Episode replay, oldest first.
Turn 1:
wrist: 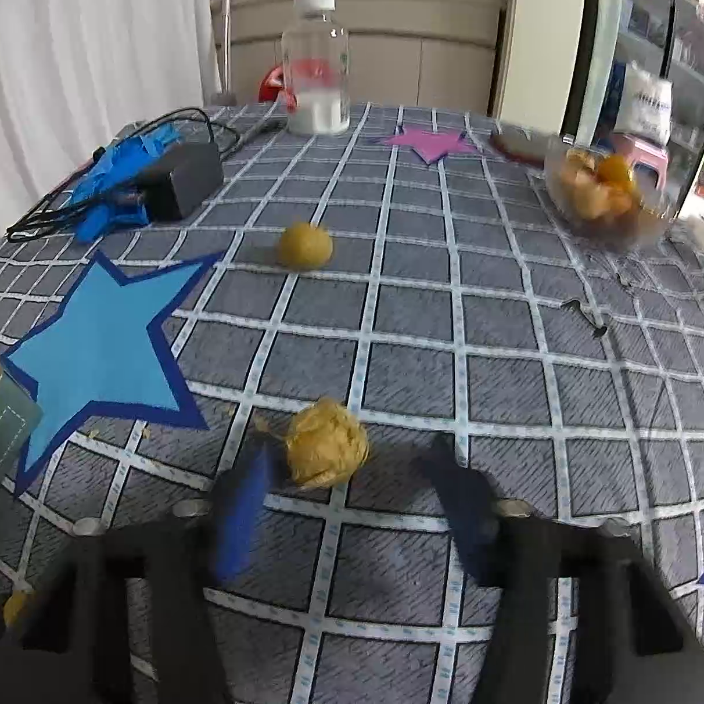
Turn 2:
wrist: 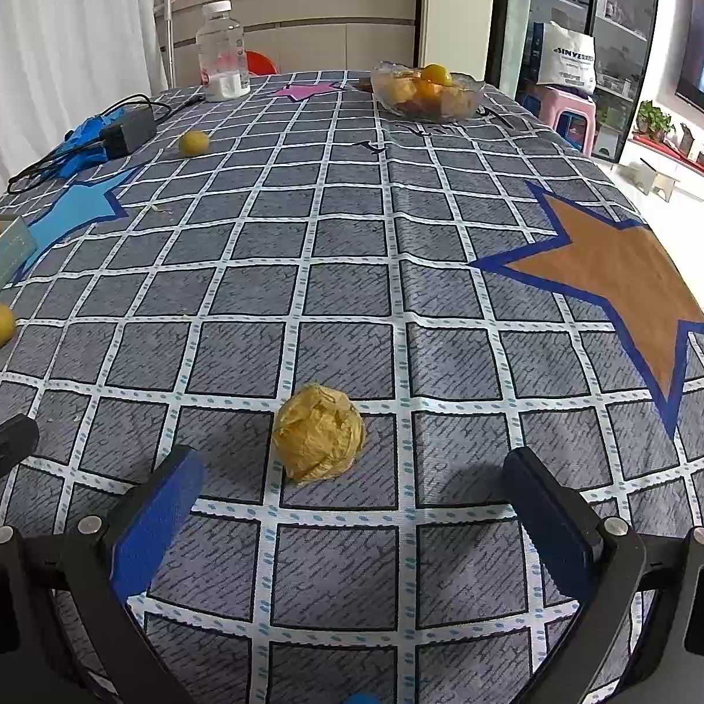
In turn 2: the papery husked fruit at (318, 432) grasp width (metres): 0.026
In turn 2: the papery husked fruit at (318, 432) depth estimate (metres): 0.097
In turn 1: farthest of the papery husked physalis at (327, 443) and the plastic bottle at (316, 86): plastic bottle
